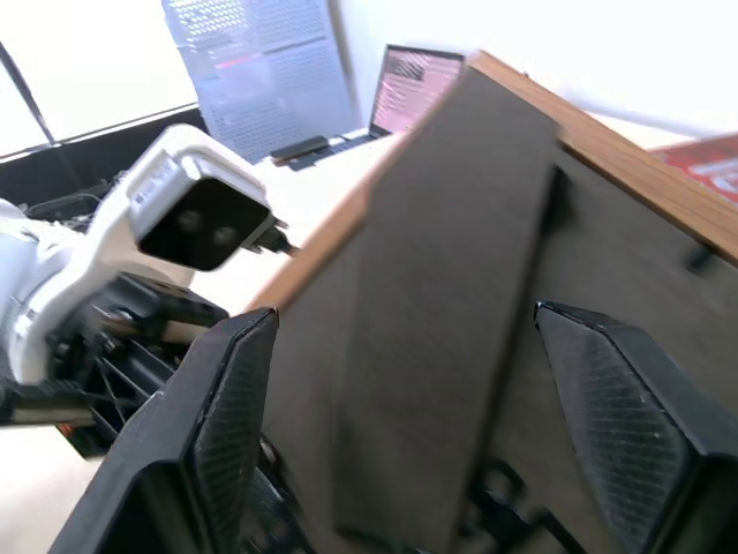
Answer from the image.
Which one's nearer, the point at [95, 481] or the point at [657, 227]?
the point at [95, 481]
Say whether the point at [640, 209] sits closer to the lens than the point at [61, 245] does. Return a boolean.
true
Based on this photo, what's the distance between the point at [640, 209] and the point at [669, 360]?
85 mm
